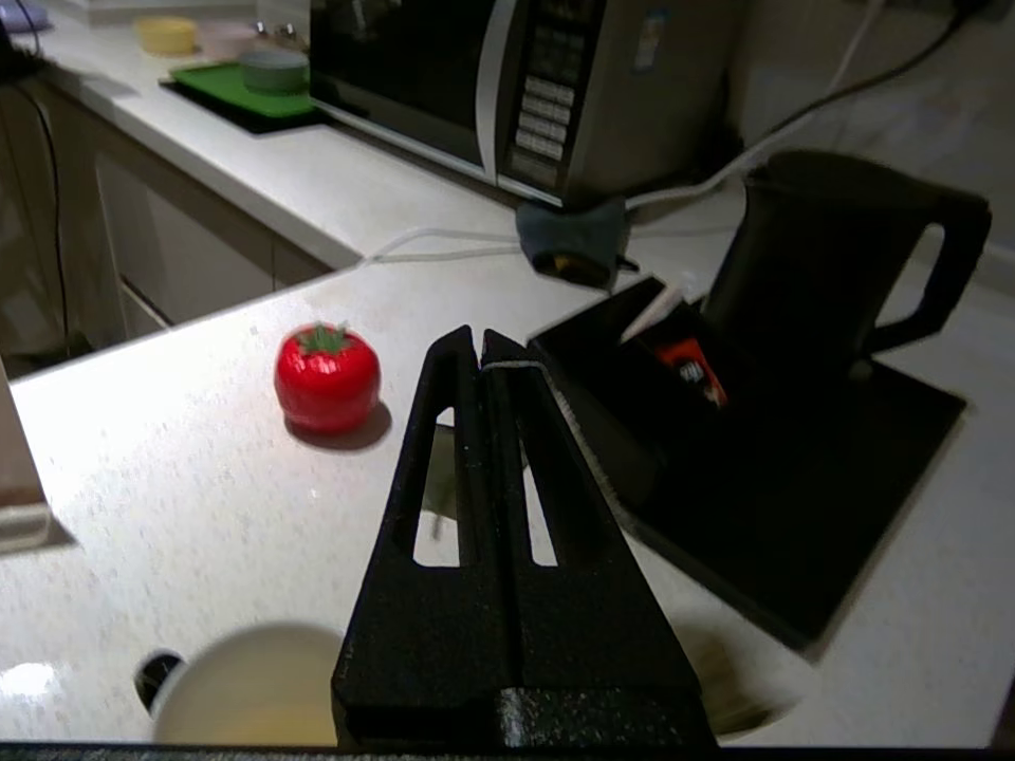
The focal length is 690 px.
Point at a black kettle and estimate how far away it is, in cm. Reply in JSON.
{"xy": [837, 218], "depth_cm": 48.7}
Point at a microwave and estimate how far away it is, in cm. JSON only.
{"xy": [551, 93], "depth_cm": 75.5}
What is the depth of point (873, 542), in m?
0.465
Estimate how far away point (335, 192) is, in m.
0.862
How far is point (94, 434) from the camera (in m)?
0.488
